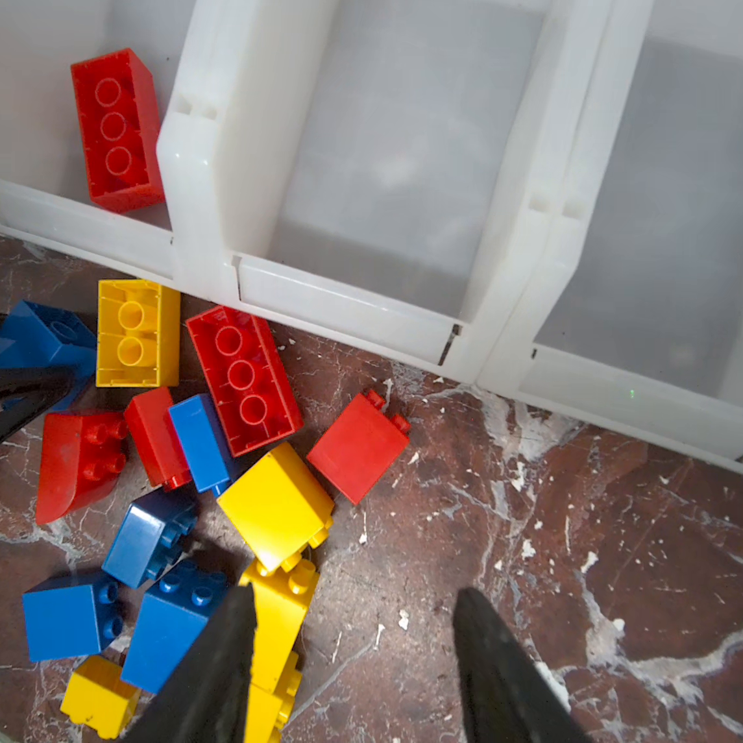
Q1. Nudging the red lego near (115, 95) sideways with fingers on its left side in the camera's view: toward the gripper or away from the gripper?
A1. toward the gripper

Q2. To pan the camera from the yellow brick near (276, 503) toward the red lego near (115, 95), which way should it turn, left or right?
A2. left

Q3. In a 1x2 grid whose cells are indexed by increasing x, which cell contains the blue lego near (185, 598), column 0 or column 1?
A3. column 0

